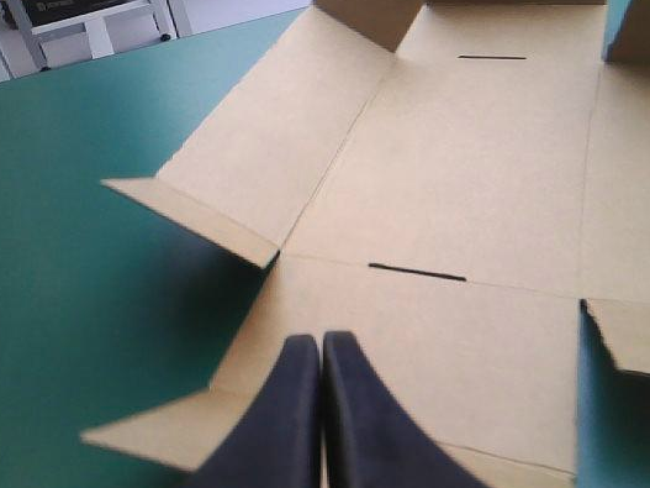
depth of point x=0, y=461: 30.6 centimetres
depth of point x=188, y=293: 37.9 centimetres
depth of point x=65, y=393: 33.2 centimetres
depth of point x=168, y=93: 59.7 centimetres
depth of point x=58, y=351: 35.6 centimetres
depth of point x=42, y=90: 63.4 centimetres
